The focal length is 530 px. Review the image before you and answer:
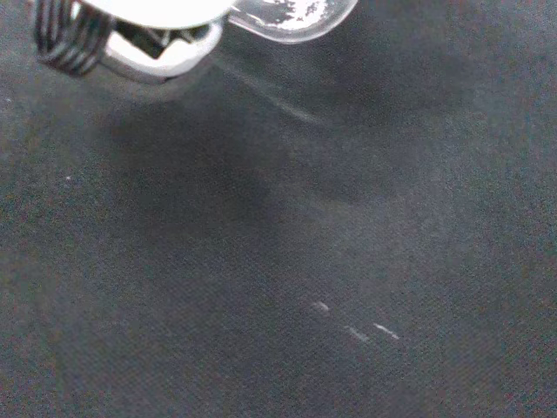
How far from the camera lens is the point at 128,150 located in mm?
126

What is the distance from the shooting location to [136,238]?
11.6 cm

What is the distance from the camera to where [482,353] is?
11.5cm

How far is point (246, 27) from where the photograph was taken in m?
0.15

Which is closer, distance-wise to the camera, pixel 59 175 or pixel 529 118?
pixel 59 175

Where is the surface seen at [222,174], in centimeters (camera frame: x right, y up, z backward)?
(-1.4, 0.8, -12.6)

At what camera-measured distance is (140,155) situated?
4.94 inches

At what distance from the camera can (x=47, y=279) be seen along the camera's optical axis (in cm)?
11.0

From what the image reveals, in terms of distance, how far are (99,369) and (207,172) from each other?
0.05 meters

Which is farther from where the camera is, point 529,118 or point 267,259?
point 529,118

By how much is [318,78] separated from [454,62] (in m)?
0.04

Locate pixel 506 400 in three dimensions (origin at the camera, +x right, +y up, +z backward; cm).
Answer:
(4.7, -4.0, -11.2)

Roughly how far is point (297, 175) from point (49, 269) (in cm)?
5.9

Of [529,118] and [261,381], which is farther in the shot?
[529,118]

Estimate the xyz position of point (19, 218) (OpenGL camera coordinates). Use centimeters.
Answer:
(-5.6, -0.2, -11.5)

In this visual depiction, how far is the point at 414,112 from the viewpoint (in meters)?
0.14

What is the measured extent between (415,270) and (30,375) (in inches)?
3.25

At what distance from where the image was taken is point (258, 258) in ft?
0.39

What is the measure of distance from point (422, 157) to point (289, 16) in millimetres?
53

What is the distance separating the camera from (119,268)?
11.3 cm

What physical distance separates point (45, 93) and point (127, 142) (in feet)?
0.08
